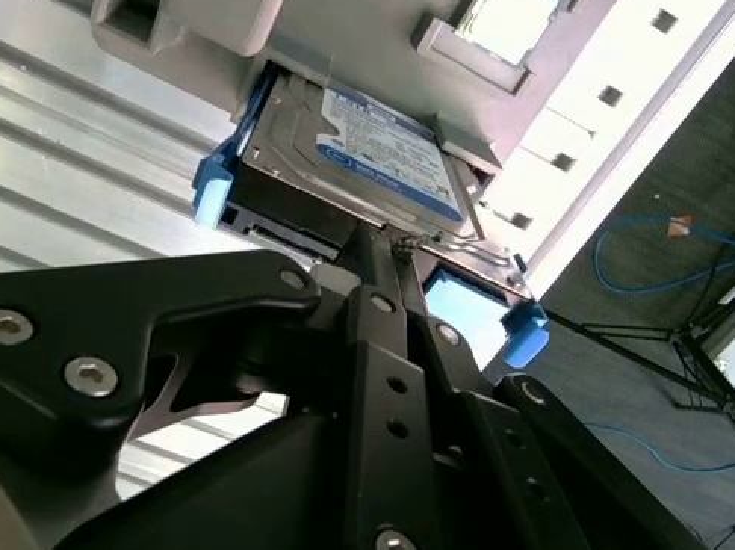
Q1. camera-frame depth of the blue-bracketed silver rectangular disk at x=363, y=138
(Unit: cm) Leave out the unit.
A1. 23.6

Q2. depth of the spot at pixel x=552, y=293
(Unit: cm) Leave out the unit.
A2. 135.7

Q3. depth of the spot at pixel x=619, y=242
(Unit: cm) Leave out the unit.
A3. 129.3

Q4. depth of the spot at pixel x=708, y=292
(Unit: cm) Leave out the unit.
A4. 134.4

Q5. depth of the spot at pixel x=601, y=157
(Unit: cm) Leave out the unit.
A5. 33.6

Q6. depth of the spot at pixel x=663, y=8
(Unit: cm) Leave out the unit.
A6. 29.9

